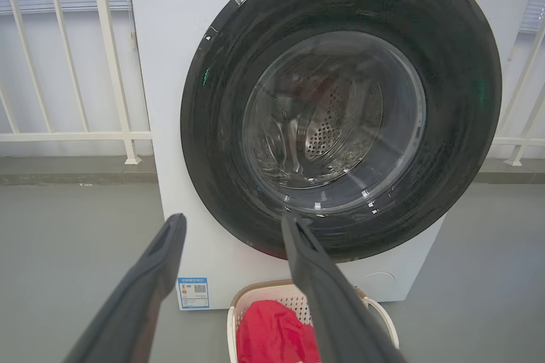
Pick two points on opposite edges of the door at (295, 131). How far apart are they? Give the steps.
Physical size ≈ 45.8 cm
Edges: (180, 131), (495, 131)
Size in pixels = 495 − 180 = 315 px
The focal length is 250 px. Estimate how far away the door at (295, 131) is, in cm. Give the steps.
Distance from the camera = focal length × physical size / size in pixels = 250 × 45.8 / 315 = 36.3 cm
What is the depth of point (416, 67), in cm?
34.0
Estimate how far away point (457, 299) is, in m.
0.626
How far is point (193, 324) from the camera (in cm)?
55.9
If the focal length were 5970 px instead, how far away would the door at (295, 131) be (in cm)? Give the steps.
Distance from the camera = focal length × physical size / size in pixels = 5970 × 45.8 / 315 = 868.0 cm
